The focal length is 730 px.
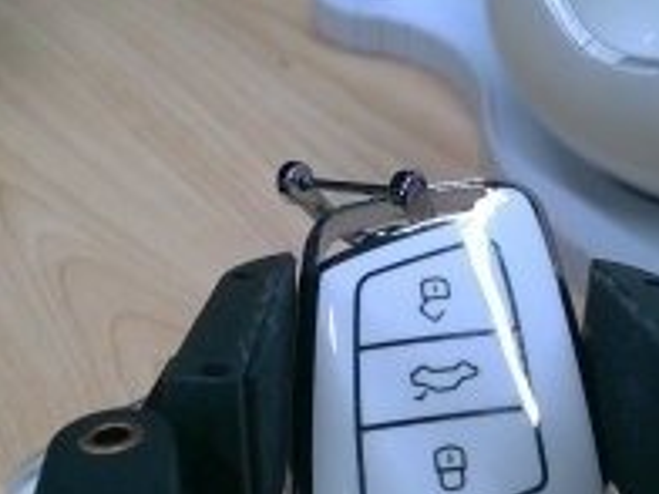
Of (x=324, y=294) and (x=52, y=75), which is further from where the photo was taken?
(x=52, y=75)

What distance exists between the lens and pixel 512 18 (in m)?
0.17

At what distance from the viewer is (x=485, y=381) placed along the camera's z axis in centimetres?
9.3

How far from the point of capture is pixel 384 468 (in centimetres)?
8.8

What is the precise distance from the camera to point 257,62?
281 mm

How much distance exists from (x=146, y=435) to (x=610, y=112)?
12.6 centimetres

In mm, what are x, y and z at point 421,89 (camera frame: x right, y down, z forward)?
(33, -56, 261)

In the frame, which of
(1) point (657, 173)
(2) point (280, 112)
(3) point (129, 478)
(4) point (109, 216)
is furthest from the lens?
(2) point (280, 112)

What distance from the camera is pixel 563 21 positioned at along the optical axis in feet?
0.51

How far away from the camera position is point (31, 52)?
11.89 inches

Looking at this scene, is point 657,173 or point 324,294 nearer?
point 324,294

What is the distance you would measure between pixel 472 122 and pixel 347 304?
0.16 m

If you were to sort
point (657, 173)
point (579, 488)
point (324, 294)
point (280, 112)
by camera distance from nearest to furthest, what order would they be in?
point (579, 488) → point (324, 294) → point (657, 173) → point (280, 112)

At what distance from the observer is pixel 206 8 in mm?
312

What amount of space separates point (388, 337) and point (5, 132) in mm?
215

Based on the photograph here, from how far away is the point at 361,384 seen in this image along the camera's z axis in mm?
95

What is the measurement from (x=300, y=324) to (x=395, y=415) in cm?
2.0

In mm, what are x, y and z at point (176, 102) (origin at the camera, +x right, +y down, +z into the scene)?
(-54, -51, 270)

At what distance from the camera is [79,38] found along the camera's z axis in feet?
1.00

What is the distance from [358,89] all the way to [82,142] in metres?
0.10

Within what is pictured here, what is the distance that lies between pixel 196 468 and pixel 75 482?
1.4 centimetres

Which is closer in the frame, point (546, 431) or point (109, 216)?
point (546, 431)

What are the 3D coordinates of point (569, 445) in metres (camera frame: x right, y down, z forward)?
(0.030, 0.025, 0.088)
